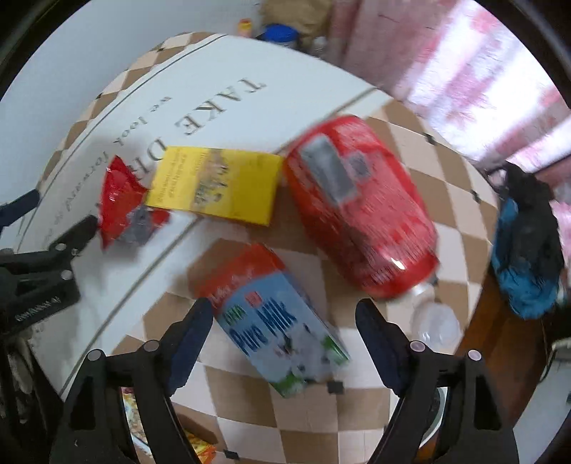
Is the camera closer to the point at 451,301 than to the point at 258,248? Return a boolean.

false

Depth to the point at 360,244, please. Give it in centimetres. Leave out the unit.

11.2

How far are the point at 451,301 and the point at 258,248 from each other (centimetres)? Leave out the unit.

16.9

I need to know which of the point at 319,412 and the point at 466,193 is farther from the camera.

point at 466,193

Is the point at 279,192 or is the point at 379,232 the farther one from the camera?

point at 279,192

